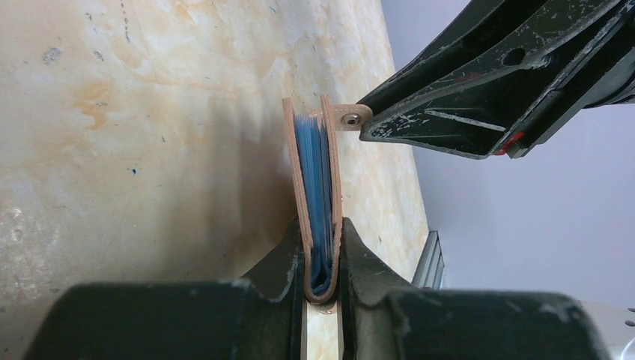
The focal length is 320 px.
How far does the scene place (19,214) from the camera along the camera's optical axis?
0.07 meters

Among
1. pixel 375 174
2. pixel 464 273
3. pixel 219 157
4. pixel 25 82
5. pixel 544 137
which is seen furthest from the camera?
pixel 464 273

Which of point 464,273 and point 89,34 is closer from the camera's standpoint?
point 89,34

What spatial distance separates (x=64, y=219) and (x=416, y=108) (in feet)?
0.50

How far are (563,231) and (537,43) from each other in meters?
0.54

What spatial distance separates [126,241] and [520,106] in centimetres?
18.5

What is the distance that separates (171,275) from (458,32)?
0.17 meters

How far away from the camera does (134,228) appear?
0.321 ft

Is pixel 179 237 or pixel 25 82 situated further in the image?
pixel 179 237

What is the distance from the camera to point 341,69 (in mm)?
298

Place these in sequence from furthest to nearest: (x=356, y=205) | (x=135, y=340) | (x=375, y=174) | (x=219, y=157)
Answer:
(x=375, y=174) → (x=356, y=205) → (x=219, y=157) → (x=135, y=340)

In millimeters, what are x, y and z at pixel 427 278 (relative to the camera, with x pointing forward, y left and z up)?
(485, -158, -148)

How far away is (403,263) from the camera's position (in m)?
0.38

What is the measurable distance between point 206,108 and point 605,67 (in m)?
0.18

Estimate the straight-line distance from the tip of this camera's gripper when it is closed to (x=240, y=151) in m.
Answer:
0.05

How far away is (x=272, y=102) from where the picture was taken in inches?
7.14

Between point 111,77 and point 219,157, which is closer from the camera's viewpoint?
point 111,77

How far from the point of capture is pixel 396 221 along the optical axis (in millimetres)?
383

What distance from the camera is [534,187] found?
560 millimetres

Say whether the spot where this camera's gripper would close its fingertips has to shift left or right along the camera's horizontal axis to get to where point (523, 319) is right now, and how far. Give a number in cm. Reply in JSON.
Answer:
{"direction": "right", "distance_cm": 2.0}

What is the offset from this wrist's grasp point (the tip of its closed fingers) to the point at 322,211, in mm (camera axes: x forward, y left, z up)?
(-40, 0, 9)

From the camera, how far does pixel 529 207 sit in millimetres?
569

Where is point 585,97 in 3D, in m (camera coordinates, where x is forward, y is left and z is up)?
(0.155, -0.128, 0.040)

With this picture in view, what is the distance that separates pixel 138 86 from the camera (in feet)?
0.35

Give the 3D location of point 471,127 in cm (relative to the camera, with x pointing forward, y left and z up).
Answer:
(18.9, -8.7, 3.1)

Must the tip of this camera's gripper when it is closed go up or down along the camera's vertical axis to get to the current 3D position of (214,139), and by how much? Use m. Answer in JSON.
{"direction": "up", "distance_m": 0.036}

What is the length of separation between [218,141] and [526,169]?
0.58m
